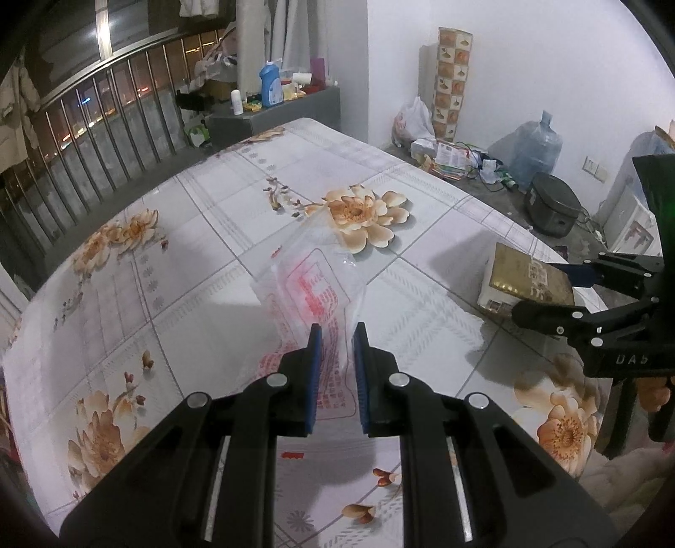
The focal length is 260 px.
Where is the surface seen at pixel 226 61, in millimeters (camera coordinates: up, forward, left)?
(1065, 912, 578)

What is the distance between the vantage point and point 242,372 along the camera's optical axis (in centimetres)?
14.9

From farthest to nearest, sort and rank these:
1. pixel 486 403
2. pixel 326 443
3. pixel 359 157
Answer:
pixel 359 157 > pixel 326 443 > pixel 486 403

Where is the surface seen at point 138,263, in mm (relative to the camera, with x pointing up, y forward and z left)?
(5, 215, 214)

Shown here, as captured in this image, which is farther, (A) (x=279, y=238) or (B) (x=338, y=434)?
(A) (x=279, y=238)

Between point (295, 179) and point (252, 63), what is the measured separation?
1.130m

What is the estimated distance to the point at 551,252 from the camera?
211 millimetres

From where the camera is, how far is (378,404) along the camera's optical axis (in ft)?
0.222

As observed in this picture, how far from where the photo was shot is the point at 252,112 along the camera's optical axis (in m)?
0.801

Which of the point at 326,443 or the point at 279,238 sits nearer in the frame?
the point at 326,443

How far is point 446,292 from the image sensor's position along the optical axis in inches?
7.15

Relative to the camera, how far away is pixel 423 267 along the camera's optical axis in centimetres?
19.8

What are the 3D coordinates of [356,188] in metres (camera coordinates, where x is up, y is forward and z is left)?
(0.088, 0.274, -0.019)

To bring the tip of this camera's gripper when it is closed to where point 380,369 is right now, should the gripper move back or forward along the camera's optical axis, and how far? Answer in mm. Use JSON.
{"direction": "back", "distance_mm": 48}

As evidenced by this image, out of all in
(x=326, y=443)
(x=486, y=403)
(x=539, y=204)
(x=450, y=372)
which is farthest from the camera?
(x=539, y=204)

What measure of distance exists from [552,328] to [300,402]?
14.2 centimetres

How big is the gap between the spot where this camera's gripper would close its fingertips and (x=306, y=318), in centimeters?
2.1

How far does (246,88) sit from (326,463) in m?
1.370

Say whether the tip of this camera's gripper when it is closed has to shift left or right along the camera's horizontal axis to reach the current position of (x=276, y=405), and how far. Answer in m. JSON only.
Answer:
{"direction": "left", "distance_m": 0.018}

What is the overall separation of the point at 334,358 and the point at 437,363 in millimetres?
68

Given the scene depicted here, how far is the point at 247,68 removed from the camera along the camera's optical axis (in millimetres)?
901

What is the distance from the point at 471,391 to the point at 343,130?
1453mm

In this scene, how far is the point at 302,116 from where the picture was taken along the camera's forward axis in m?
0.955

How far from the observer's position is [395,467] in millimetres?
108

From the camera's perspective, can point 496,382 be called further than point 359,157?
No

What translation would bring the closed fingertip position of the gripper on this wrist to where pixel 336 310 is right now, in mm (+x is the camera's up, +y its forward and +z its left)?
(11, 13, 2)

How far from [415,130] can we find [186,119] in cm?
181.7
